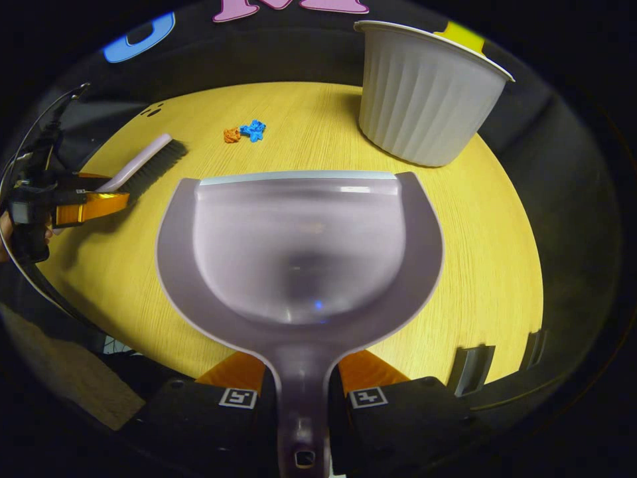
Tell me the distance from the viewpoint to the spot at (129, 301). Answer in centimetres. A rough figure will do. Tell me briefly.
Roughly 18 cm from the viewpoint.
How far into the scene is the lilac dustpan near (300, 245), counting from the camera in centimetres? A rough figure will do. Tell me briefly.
The depth is 17 cm.
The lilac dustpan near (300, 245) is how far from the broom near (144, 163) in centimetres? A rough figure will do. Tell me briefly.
It's about 30 cm.
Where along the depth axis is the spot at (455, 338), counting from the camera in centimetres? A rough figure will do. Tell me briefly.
Its depth is about 18 cm.
